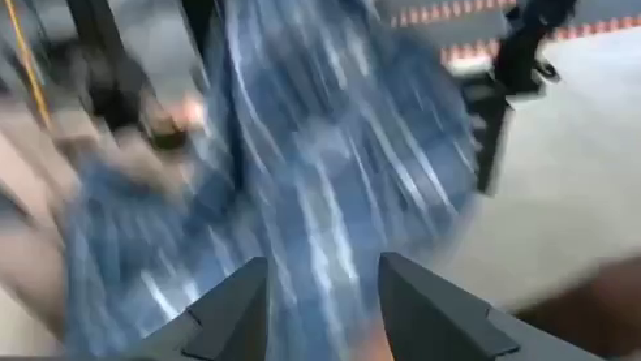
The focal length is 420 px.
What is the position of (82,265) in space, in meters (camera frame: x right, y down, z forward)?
(-0.243, 0.086, 0.408)

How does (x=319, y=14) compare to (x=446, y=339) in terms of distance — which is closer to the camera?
(x=446, y=339)

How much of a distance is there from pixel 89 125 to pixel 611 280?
2.666ft

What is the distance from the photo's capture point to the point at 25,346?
0.358 metres

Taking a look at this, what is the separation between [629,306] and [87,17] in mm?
827

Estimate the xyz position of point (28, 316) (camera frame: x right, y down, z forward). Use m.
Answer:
(-0.281, 0.130, 0.377)

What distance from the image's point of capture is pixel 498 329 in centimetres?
6.9

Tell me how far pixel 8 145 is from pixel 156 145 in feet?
0.743

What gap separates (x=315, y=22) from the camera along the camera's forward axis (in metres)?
0.315

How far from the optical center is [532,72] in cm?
63.6

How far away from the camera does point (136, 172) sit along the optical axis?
1.633 ft

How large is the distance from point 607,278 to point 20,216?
78.5 cm

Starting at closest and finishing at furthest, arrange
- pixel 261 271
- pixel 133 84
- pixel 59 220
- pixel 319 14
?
pixel 261 271 < pixel 319 14 < pixel 59 220 < pixel 133 84

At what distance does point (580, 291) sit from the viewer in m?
0.663

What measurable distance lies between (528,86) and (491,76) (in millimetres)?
53

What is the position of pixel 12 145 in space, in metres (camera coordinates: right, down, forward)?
(-0.361, -0.042, 0.468)

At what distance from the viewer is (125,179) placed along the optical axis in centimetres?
48.6

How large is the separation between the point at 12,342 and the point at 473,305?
42.9 cm

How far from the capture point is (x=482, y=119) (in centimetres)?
67.8

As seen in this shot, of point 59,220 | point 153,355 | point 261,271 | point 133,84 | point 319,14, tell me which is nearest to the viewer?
point 153,355

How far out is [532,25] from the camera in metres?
0.595

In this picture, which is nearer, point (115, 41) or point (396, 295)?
point (396, 295)
